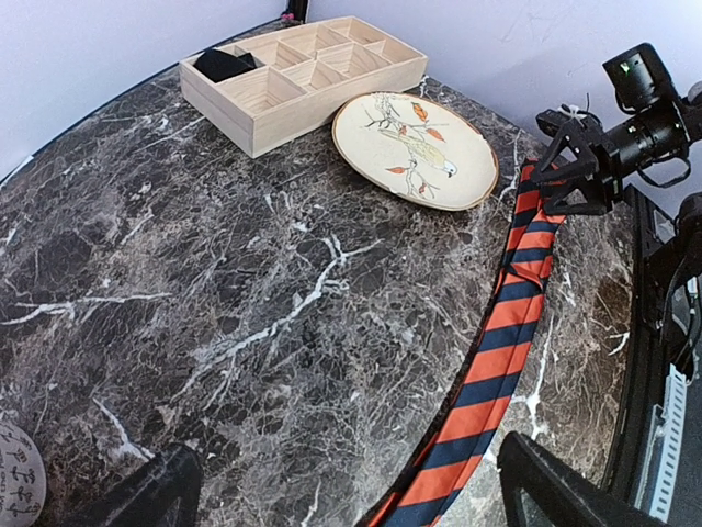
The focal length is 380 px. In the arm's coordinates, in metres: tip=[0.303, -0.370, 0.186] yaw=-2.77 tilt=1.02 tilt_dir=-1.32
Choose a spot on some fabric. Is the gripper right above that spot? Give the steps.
Fabric: pixel (444, 460)
Spot straight below the gripper: (302, 478)
Offset right in the image ~ 0.106 m
Offset up in the image ~ 0.010 m
Image right, in the arm's axes = (cos(yaw), sin(yaw)) = (cos(-2.77), sin(-2.77)) = (-0.932, -0.363)
Image up, in the arm's axes = (-sin(yaw), cos(yaw)) = (0.363, -0.932)
Move = offset right * image right + offset up * image up = 0.106 * (-0.932, -0.363) + 0.010 * (0.363, -0.932) = (-0.095, -0.048) m
New position = tip + move = (0.303, -0.370) + (-0.095, -0.048) = (0.208, -0.418) m
Distance to move = sqrt((-0.095)**2 + (-0.048)**2) = 0.106 m
Lined up (within 0.02 m)? 0.106 >= 0.02, so no
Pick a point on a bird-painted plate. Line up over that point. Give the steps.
Bird-painted plate: pixel (400, 139)
Spot straight below the gripper: (302, 478)
Offset right in the image ~ 0.097 m
Offset up in the image ~ 0.353 m
Image right, in the arm's axes = (cos(yaw), sin(yaw)) = (cos(-2.77), sin(-2.77)) = (-0.932, -0.363)
Image up, in the arm's axes = (-sin(yaw), cos(yaw)) = (0.363, -0.932)
Move = offset right * image right + offset up * image up = 0.097 * (-0.932, -0.363) + 0.353 * (0.363, -0.932) = (0.038, -0.364) m
New position = tip + move = (0.303, -0.370) + (0.038, -0.364) = (0.341, -0.734) m
Distance to move = sqrt(0.038**2 + (-0.364)**2) = 0.366 m
Lined up before the move (within 0.02 m)? 0.366 >= 0.02, so no
